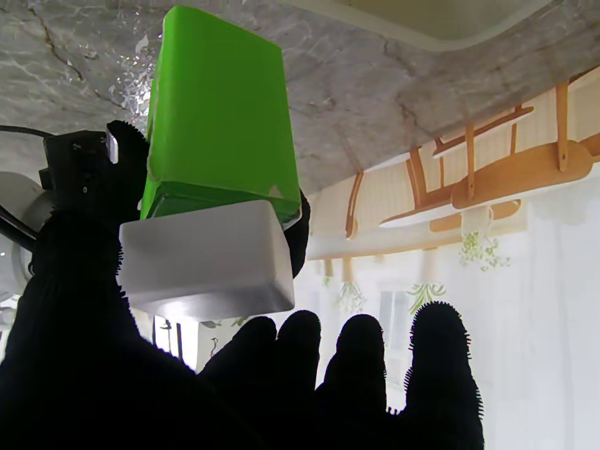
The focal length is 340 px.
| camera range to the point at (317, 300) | 79.9 cm |
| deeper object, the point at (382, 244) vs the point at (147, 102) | the point at (382, 244) |
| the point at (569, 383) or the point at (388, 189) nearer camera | the point at (569, 383) |
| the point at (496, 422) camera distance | 39.7 cm |
